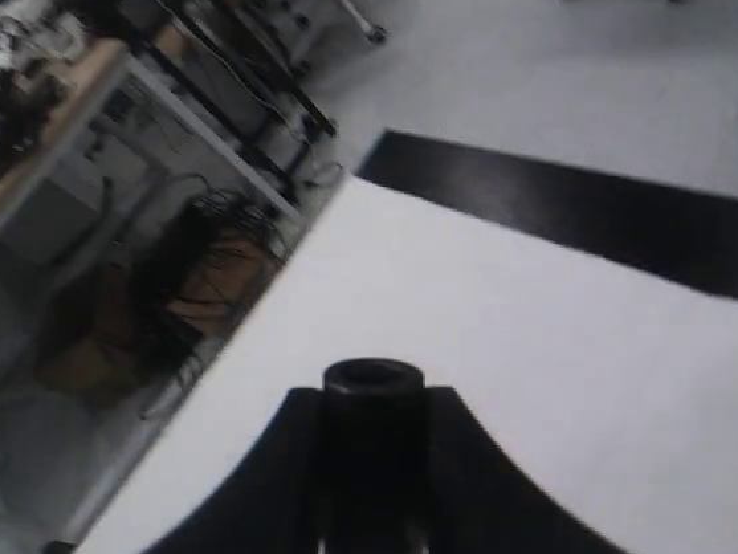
Out of point 547,66 and point 47,269, which one is the farther away?
point 47,269
Hey, which is nearer the camera, the black sleeve at 374,473 or point 117,438?
black sleeve at 374,473
From where this photo was taken, how far away is point 451,70 (m)?
2.06
Which one is less deep in the scene, point 347,218 or point 684,282?
point 684,282
What distance separates point 284,489 from the camera (m)?
0.08
